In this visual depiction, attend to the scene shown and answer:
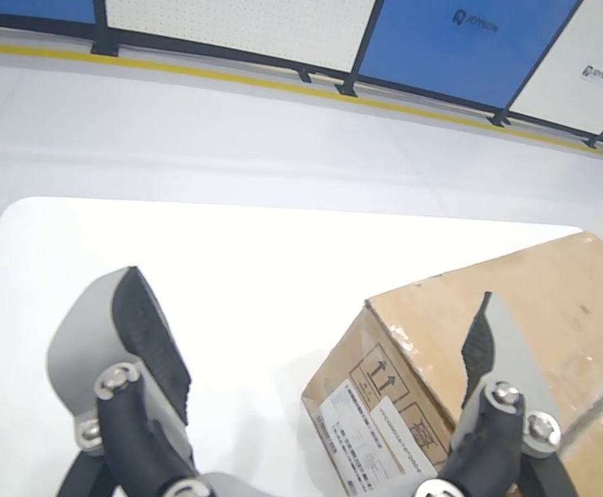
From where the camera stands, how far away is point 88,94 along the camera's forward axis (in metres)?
1.67

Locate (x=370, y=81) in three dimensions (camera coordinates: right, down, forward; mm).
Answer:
(499, -1202, 2527)

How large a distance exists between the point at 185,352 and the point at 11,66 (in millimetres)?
2097

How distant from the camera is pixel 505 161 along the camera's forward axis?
2.49 metres

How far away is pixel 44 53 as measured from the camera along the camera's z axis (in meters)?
1.80

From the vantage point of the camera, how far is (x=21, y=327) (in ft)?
0.96

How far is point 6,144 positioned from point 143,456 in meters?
1.72

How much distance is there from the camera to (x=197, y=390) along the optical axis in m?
0.29

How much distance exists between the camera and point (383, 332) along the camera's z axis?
190 mm

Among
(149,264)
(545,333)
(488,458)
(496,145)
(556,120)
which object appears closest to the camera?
(488,458)

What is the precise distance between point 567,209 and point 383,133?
1.39 metres

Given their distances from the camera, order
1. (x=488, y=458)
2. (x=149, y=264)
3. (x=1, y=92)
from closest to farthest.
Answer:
(x=488, y=458), (x=149, y=264), (x=1, y=92)

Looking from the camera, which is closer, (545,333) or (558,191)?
(545,333)

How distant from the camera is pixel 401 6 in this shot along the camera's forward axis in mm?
2183

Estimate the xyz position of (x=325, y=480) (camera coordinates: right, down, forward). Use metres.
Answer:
(0.020, 0.197, 0.269)

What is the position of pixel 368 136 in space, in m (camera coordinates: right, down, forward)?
(0.417, -0.687, 2.156)

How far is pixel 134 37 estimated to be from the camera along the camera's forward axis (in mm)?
1997

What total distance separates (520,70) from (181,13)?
251.6 centimetres

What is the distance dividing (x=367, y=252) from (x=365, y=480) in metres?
0.29

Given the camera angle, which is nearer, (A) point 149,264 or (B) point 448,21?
(A) point 149,264

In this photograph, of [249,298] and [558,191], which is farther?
[558,191]

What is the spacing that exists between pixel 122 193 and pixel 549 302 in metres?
1.38

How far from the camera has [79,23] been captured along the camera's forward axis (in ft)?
6.13
